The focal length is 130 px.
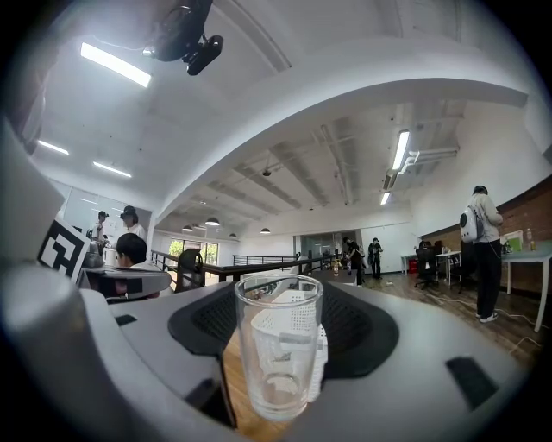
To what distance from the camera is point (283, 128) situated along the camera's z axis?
1.036m

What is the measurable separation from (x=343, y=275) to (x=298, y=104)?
2.342 metres

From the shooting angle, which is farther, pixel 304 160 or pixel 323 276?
pixel 304 160

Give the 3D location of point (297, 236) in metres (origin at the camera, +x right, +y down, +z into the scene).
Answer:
(0.982, 0.862, 6.897)

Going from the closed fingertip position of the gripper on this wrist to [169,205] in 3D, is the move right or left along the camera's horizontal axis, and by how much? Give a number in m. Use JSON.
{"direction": "left", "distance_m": 2.796}

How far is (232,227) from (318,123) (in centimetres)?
776.3

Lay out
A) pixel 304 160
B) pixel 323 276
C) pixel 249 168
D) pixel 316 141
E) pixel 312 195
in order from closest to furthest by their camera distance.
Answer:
1. pixel 323 276
2. pixel 316 141
3. pixel 304 160
4. pixel 249 168
5. pixel 312 195

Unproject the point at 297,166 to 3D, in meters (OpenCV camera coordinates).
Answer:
(0.571, -1.672, 3.876)

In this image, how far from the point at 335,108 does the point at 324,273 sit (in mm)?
2504

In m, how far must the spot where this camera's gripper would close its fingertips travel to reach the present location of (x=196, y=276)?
0.938

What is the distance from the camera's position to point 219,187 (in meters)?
4.983

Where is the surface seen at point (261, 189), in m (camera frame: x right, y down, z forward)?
(-0.765, -1.310, 5.504)

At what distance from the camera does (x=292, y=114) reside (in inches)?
35.57

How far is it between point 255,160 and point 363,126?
2954 mm

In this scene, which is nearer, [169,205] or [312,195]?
[169,205]

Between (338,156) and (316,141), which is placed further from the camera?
(338,156)

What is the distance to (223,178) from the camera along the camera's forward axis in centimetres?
456.7

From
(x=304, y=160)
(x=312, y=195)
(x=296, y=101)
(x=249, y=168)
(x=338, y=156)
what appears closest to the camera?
(x=296, y=101)

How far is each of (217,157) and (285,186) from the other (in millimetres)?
4060

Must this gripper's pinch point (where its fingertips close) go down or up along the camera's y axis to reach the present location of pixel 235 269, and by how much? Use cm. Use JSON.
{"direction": "down", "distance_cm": 40.1}

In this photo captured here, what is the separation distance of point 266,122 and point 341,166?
3053mm

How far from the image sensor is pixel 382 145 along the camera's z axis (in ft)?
8.329

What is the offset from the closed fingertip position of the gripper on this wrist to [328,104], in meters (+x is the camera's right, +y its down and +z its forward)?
(0.385, -0.950, 0.683)

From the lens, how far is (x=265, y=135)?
111.9cm

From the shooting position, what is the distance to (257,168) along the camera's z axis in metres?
4.120

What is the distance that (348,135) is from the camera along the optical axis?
2.495 m

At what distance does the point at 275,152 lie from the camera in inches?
125.74
